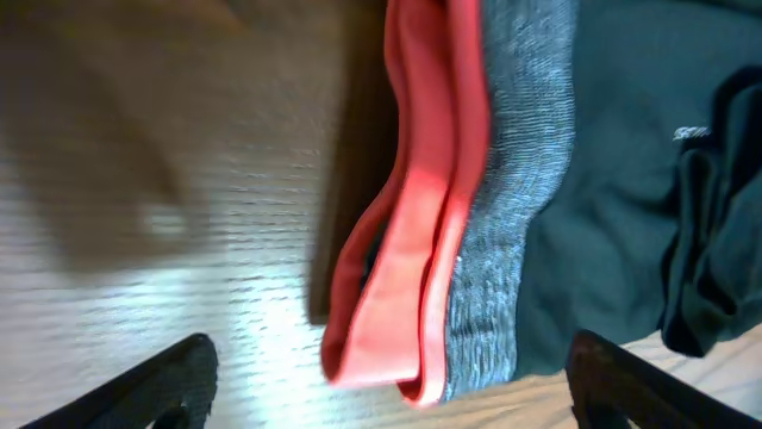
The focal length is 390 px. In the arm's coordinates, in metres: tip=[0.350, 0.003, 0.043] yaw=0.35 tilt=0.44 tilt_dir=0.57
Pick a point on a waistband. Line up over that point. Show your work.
Waistband: pixel (417, 238)
Where the gripper would land: (327, 270)
Gap right in the picture ~ 0.024 m
Gap up in the picture ~ 0.016 m
Picture right, in the arm's axes = (cos(yaw), sin(yaw)) = (cos(0.35), sin(0.35)) = (0.939, 0.343)
Picture up, in the arm's axes = (-sin(yaw), cos(yaw)) = (-0.343, 0.939)
Move = gap right * picture right + gap up * picture up = 0.024 * (0.939, 0.343) + 0.016 * (-0.343, 0.939) = (0.017, 0.023) m
Target = tip + move = (0.350, 0.003) + (0.017, 0.023) = (0.367, 0.026) m
Length of the move = sqrt(0.017**2 + 0.023**2) = 0.029 m
Lined up already (within 0.02 m)? 0.029 >= 0.02, so no
